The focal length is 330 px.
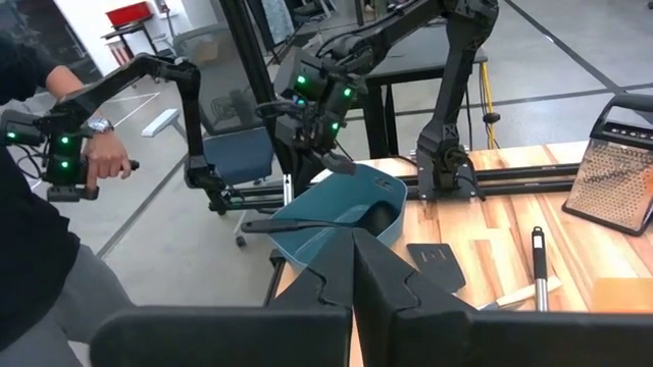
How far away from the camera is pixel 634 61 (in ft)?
9.107

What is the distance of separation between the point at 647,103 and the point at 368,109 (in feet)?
2.657

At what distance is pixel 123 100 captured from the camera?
5.254 metres

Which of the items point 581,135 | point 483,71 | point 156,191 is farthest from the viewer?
point 156,191

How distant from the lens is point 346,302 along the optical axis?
0.205ft

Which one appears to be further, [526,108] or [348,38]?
[526,108]

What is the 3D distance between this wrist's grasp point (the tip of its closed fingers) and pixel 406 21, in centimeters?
52.4

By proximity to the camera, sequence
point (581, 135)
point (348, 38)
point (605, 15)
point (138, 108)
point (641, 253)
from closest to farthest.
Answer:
1. point (348, 38)
2. point (641, 253)
3. point (581, 135)
4. point (605, 15)
5. point (138, 108)

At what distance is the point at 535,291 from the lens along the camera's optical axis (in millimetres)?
554

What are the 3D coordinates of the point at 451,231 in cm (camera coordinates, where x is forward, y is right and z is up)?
(70.5, 27.2, -9.7)

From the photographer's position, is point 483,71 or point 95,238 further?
point 95,238

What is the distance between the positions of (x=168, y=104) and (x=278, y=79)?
467.6 centimetres

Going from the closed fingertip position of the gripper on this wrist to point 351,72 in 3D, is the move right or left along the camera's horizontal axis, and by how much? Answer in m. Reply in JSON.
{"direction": "right", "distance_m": 0.033}

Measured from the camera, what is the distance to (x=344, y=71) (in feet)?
1.677

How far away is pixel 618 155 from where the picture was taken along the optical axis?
0.562 metres

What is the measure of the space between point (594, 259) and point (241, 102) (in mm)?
1877

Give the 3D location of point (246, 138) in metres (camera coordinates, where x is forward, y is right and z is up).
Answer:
(2.062, -0.482, 0.301)

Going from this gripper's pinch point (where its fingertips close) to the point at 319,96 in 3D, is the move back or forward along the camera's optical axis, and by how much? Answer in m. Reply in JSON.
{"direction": "forward", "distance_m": 0.414}

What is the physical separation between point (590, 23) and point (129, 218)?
5005 millimetres

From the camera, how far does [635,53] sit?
288.1 centimetres

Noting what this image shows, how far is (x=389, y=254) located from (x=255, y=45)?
648 millimetres

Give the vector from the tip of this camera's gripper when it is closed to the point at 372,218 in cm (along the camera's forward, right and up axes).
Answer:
(62.1, 9.7, -5.2)

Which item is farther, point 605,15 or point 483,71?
point 605,15

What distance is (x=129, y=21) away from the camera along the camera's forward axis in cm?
552.4

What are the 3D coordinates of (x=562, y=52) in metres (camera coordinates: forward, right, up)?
(3.229, 2.353, 1.321)

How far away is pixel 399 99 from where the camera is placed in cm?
317.3

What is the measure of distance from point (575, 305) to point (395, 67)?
86.2cm
